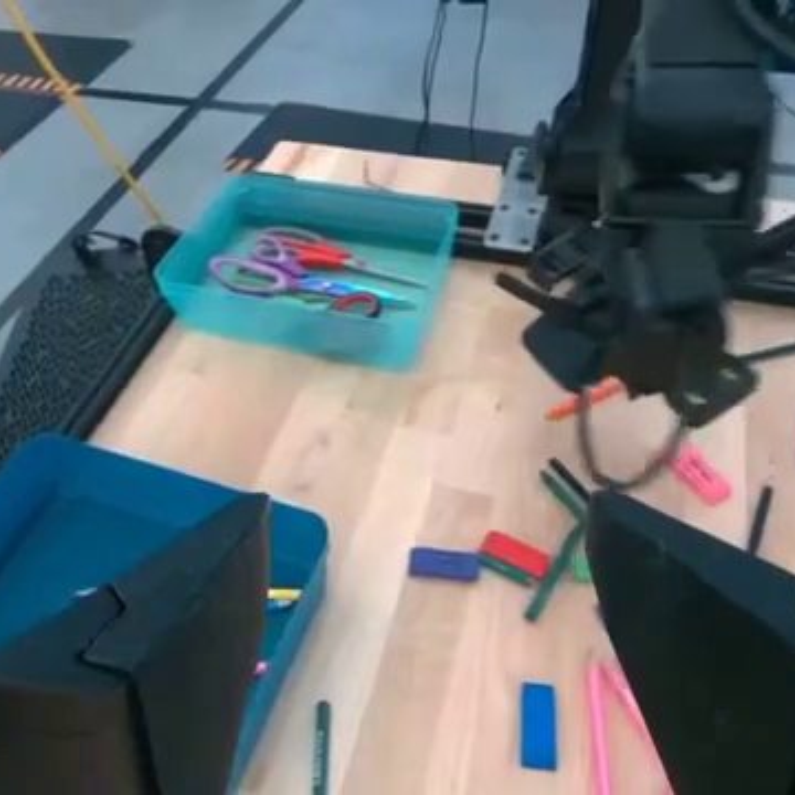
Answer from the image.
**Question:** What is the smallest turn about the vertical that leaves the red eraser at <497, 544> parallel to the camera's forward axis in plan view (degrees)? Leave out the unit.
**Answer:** 59

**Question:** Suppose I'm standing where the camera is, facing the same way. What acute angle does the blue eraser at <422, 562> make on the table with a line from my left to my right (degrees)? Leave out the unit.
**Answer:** 3

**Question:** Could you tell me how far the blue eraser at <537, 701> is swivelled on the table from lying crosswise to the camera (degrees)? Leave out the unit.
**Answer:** 84

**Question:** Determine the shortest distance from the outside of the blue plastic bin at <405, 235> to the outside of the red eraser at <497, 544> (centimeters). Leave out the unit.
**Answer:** 18.1

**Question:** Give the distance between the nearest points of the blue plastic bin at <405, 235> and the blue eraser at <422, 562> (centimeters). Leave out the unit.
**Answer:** 18.3

